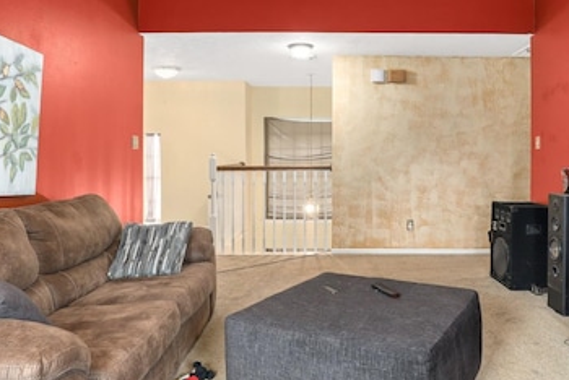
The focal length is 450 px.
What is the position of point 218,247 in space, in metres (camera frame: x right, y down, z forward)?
(-0.79, 0.71, 5.90)

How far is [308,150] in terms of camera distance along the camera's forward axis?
8.31 meters

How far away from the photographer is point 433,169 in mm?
5359

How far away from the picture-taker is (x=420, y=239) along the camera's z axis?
17.9 ft

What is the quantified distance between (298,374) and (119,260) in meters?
1.61

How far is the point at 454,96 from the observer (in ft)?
17.2

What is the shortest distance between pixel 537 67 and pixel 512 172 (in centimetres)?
160

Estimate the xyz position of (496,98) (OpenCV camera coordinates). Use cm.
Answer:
(258, -111, 518)

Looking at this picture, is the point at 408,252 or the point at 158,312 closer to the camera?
the point at 158,312

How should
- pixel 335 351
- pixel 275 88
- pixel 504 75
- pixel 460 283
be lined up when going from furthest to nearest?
1. pixel 275 88
2. pixel 504 75
3. pixel 460 283
4. pixel 335 351

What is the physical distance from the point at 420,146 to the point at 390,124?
0.45m

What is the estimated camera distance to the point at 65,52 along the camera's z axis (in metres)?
3.33

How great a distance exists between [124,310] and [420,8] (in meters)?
3.62

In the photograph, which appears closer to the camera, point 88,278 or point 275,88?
point 88,278

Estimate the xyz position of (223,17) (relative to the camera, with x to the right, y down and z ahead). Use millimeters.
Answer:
(-562, -1663, 4320)

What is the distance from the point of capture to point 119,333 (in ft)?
6.42

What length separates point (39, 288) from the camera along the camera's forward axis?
92.4 inches

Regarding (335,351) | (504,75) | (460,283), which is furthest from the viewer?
(504,75)

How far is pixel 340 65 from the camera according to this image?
17.7 ft

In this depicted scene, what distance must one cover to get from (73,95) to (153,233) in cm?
123

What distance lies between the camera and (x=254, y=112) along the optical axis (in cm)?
815

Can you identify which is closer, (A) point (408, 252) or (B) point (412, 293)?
(B) point (412, 293)

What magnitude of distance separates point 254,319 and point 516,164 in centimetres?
446
